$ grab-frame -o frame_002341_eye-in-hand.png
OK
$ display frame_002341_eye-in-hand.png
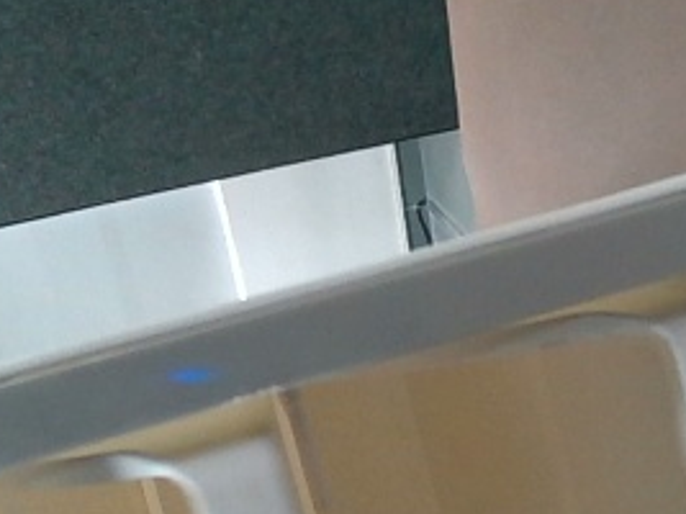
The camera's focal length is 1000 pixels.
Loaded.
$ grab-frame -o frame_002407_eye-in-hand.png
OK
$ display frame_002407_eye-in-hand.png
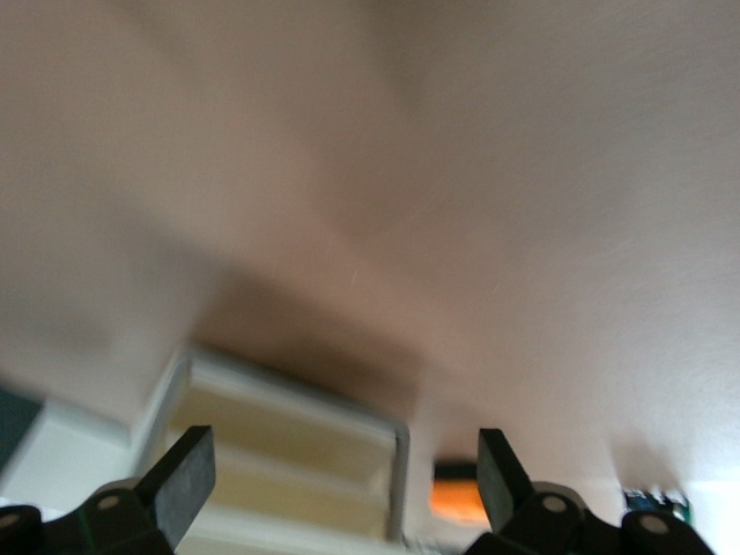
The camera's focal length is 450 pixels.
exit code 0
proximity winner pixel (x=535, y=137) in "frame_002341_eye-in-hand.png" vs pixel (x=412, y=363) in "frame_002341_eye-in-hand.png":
pixel (x=412, y=363) in "frame_002341_eye-in-hand.png"
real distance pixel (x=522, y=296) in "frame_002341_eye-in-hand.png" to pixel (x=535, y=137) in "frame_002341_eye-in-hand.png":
0.355 m
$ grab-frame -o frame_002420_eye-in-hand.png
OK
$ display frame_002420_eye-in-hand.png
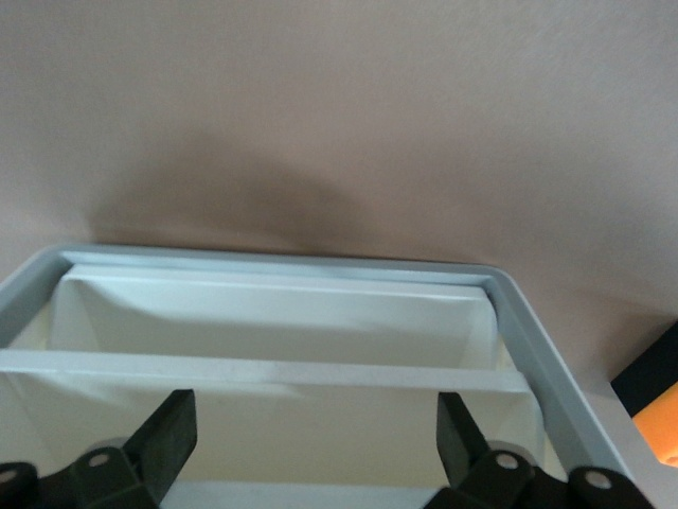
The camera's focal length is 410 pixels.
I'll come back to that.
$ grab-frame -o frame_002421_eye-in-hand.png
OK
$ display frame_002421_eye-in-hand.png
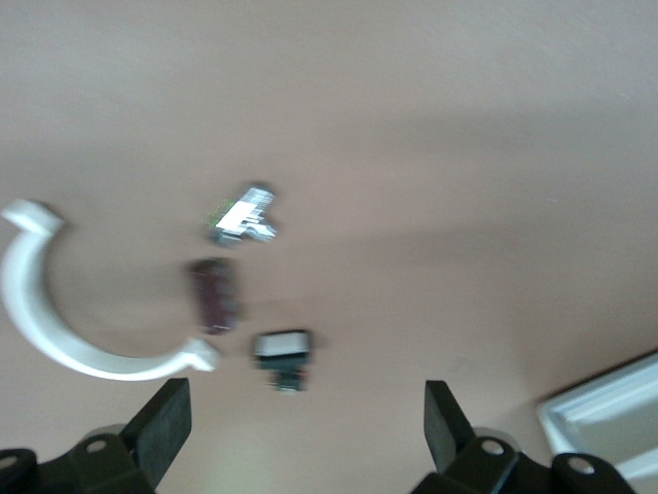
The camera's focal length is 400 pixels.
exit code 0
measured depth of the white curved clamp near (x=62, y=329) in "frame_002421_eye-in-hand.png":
0.356 m
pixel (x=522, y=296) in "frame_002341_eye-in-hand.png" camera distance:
0.131 m
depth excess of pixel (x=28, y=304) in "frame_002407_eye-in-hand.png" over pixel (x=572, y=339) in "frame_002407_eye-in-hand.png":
0.118 m
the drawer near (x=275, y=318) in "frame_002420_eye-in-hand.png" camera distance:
0.255 m
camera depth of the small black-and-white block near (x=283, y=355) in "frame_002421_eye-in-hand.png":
0.351 m
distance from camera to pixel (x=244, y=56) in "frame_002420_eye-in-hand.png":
0.196 m
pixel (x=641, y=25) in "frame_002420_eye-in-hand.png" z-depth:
0.184 m
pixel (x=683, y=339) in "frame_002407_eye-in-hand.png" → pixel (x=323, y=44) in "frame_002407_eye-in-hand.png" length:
0.298 m
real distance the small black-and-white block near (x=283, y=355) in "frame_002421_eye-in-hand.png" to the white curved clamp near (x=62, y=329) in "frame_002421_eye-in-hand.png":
0.201 m
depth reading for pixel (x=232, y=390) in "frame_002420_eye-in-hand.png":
0.185 m
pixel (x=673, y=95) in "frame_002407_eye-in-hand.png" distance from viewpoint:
0.176 m
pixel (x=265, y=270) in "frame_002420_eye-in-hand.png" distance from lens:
0.246 m
